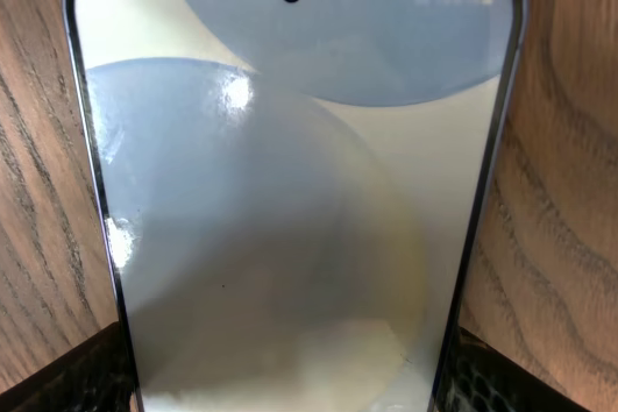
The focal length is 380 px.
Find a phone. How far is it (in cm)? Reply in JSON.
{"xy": [293, 118], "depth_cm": 6.6}
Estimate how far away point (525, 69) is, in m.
0.072
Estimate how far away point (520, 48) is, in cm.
7.0
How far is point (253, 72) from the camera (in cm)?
6.3
